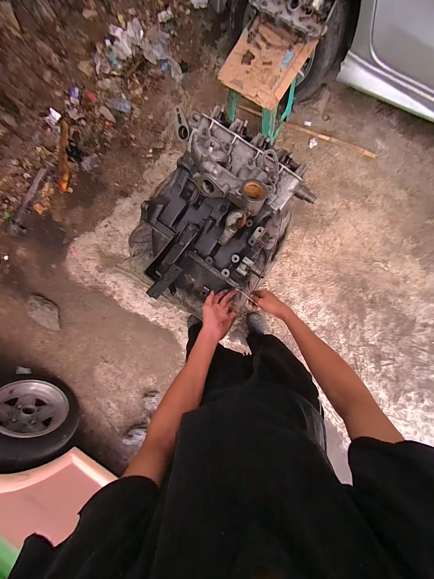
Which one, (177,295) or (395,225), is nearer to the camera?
(177,295)

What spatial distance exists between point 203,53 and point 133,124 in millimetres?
619

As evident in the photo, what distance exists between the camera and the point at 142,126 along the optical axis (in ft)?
4.357

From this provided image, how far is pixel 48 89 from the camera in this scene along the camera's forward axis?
1267 mm

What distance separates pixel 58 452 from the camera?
1.081m

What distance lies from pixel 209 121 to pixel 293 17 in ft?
2.603

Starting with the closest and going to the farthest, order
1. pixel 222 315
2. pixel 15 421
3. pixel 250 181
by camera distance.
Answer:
pixel 250 181 < pixel 222 315 < pixel 15 421

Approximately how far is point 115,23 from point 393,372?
2649 mm

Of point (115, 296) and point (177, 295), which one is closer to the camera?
point (177, 295)

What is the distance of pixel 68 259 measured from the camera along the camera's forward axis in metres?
1.352

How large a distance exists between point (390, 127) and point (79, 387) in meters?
2.531

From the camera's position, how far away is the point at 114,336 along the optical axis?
1.353m

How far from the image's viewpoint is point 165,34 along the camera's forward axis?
128.8 centimetres

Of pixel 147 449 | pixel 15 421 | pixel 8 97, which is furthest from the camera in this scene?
pixel 8 97

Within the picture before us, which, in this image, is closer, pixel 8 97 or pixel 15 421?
pixel 15 421

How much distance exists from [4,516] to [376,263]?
207.2 centimetres

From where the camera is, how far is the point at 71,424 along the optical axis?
1.169 metres

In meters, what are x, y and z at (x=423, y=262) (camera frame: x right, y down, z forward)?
(1.214, -0.158, 1.236)

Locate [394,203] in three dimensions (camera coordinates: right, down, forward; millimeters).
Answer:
(1020, -495, 1204)

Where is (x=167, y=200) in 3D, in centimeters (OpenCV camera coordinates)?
(-14.4, -26.0, 61.3)

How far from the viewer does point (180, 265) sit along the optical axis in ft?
2.141

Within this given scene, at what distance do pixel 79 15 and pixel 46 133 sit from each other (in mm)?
647

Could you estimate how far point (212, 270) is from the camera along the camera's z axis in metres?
0.606
